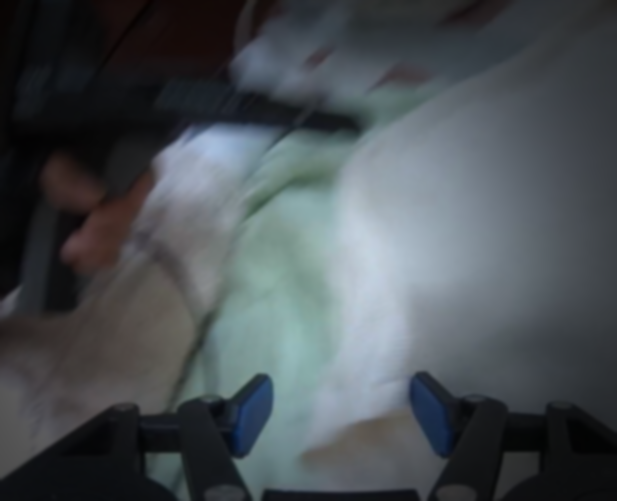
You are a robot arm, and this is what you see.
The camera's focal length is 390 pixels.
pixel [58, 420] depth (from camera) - 235 mm
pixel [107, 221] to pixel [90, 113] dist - 60 mm
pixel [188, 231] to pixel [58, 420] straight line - 187 mm
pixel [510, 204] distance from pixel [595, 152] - 49 mm
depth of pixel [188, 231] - 310 mm
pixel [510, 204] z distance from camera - 157 mm
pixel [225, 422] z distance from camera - 88 mm
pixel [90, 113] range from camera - 136 mm
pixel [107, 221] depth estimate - 178 mm
